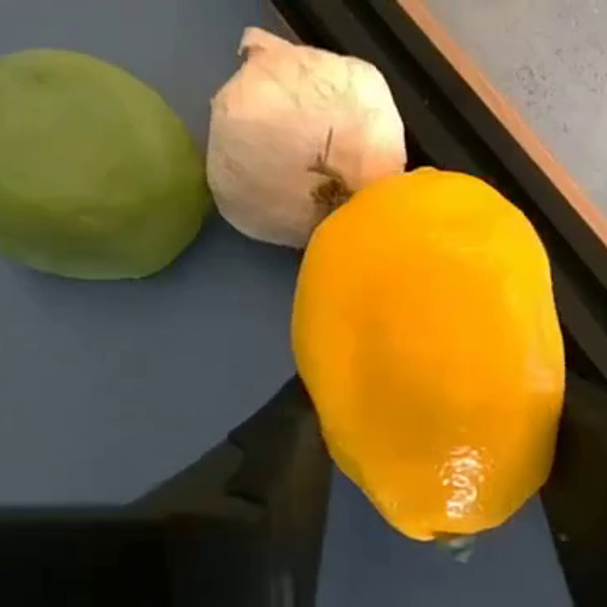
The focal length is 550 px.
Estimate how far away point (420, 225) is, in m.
0.09
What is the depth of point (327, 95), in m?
0.10
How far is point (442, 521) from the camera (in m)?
0.09
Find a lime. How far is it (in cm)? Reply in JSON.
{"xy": [68, 164], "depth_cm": 10.3}
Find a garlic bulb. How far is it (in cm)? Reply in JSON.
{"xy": [304, 144], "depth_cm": 10.4}
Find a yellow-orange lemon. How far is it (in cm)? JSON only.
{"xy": [425, 344], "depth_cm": 8.1}
